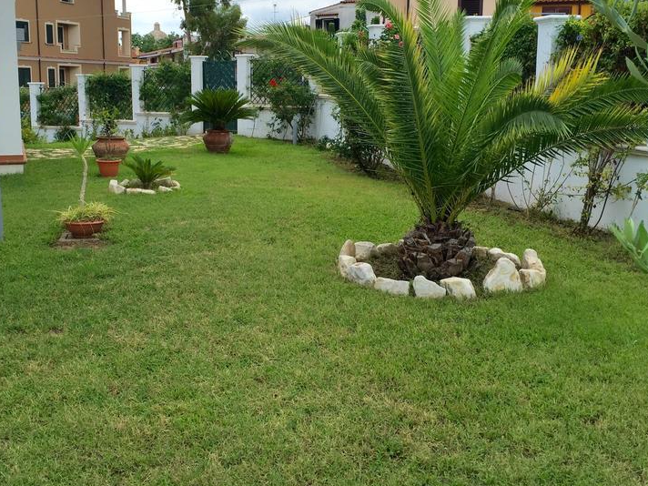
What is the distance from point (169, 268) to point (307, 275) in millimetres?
1177

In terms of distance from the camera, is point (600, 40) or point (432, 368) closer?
point (432, 368)

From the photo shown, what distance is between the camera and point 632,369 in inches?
164

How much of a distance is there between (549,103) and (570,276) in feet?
5.13

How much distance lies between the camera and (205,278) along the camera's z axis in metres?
5.73

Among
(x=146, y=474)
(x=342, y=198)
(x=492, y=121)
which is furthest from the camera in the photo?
(x=342, y=198)

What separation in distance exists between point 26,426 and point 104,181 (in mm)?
7724

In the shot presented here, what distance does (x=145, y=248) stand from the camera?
6.60 m

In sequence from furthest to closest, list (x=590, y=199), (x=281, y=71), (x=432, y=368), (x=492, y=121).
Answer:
(x=281, y=71), (x=590, y=199), (x=492, y=121), (x=432, y=368)

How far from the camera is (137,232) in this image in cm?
723

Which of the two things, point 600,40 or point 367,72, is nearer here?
point 367,72

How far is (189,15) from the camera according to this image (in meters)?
36.9

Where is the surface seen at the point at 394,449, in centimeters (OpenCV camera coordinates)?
(31, 92, 328)

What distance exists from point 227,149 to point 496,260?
29.8 feet

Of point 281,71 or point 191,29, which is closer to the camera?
point 281,71

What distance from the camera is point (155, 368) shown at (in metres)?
4.03

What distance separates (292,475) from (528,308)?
2663 millimetres

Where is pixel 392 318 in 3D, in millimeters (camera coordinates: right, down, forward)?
(464, 508, 4917)

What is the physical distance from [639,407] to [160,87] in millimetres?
18434

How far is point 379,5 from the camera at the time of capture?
6.11 meters

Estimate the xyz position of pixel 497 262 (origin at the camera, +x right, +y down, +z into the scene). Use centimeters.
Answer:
(137, 15, 575)

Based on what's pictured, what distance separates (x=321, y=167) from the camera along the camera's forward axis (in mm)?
12417

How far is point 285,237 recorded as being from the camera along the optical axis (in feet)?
23.3
